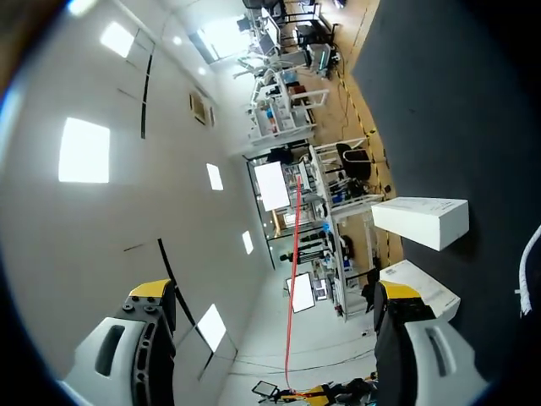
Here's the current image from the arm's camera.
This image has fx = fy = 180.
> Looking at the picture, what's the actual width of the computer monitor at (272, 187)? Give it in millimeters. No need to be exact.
336mm
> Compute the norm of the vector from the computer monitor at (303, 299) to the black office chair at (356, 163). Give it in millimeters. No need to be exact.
2086mm
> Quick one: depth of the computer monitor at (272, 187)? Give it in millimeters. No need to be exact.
2348mm
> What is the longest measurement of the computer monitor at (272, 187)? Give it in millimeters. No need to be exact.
596mm
